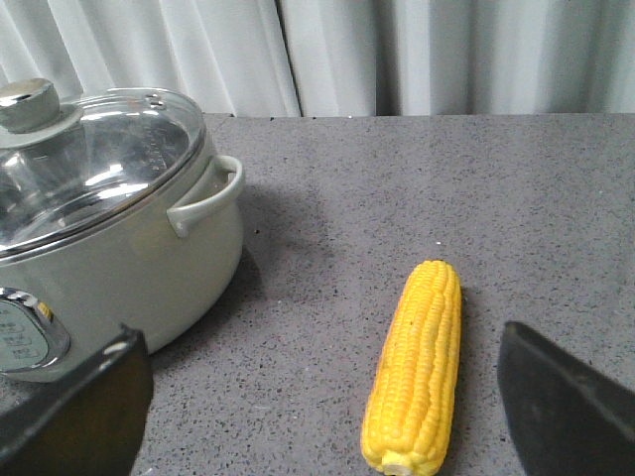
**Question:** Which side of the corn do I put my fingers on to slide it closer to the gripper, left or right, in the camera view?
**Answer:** Right.

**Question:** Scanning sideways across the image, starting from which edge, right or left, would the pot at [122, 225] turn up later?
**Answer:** Right.

